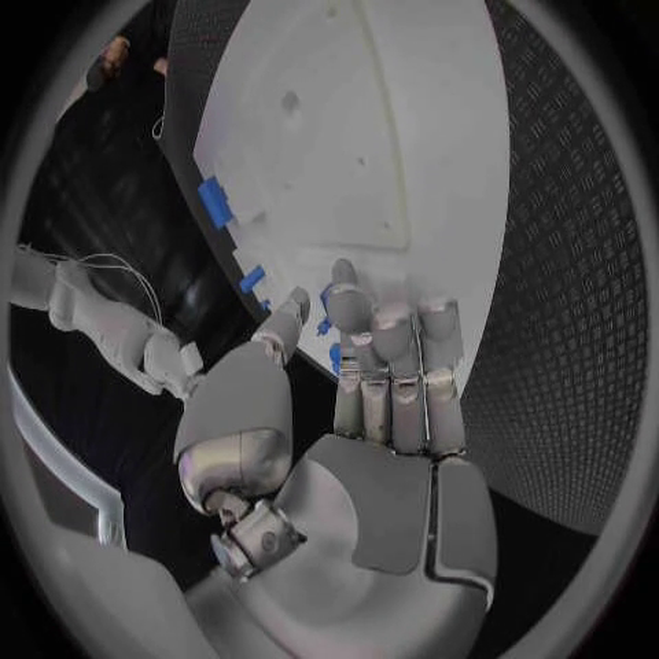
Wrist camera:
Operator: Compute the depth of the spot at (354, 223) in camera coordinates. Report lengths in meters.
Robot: Somewhere near 0.11 meters.
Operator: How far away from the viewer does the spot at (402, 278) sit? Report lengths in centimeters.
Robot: It's about 11 centimeters away.
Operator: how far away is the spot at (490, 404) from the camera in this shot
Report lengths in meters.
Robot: 0.12 meters, roughly.
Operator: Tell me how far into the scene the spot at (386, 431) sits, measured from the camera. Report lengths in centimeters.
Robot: 9 centimeters from the camera.
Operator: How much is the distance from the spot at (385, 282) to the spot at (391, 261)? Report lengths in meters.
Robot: roughly 0.01 meters
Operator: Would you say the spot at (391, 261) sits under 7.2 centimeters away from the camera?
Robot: no
